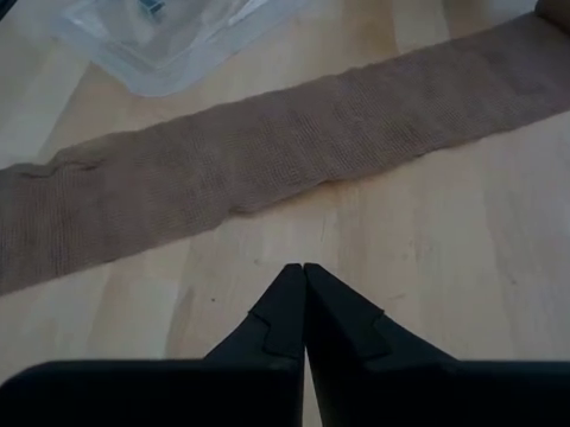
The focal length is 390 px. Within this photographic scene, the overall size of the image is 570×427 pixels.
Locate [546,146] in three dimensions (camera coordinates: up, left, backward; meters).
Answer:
(0.044, -0.171, -0.257)

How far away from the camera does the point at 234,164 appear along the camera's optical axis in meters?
0.26

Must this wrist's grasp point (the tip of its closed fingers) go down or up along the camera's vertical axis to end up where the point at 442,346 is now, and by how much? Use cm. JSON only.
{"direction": "down", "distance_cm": 4.7}

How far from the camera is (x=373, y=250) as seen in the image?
22.0 cm

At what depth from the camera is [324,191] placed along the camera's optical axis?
0.798ft

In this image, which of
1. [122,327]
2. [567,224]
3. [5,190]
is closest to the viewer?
[122,327]

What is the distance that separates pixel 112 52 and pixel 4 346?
0.25m

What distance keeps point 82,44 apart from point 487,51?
34.2cm

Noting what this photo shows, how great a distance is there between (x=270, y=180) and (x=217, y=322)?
0.10 meters

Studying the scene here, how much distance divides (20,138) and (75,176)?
0.07 meters

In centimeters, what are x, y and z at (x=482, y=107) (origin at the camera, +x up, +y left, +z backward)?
(7.5, -14.0, -27.8)

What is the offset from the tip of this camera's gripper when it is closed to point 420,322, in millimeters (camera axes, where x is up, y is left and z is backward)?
(-37, -64, -89)

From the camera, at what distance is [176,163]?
10.17 inches

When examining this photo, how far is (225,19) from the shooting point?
1.125 feet

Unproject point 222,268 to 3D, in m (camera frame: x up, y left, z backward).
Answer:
(-0.031, 0.036, -0.216)

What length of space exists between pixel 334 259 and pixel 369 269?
0.066 ft

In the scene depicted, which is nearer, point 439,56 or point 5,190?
point 5,190

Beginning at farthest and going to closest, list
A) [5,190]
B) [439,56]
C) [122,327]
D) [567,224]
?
1. [439,56]
2. [5,190]
3. [567,224]
4. [122,327]

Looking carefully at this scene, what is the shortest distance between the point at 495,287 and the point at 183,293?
16.8 cm

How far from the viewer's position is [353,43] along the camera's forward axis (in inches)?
12.64

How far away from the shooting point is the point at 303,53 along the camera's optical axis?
1.037 feet

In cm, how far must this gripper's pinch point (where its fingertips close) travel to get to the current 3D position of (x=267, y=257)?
11.1

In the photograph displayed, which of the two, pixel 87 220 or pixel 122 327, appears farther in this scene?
pixel 87 220

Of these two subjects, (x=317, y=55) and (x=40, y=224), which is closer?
(x=40, y=224)

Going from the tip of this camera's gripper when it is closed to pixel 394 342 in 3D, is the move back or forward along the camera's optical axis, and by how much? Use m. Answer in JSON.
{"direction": "back", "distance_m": 0.046}

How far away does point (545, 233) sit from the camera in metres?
0.22

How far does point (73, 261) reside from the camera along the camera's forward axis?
22.0 centimetres
